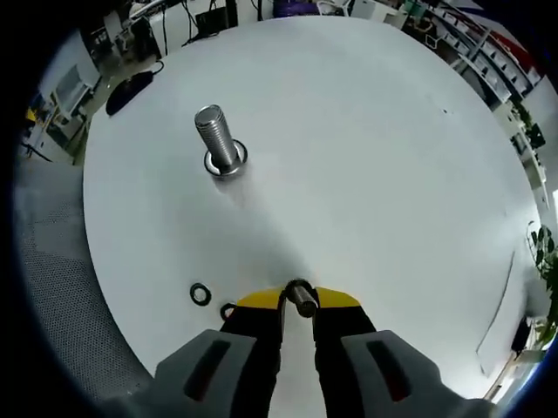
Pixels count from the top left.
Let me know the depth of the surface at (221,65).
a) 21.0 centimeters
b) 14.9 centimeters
a)
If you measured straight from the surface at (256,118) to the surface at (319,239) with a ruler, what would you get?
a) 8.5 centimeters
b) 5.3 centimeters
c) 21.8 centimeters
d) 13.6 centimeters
d)
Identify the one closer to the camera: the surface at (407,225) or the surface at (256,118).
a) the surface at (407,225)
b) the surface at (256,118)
a)
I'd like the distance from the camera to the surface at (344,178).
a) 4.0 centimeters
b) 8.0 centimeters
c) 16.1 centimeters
c)
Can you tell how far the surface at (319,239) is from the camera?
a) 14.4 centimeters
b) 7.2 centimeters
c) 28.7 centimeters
a)
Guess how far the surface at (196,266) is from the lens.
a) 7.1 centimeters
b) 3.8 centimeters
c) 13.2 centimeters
c)
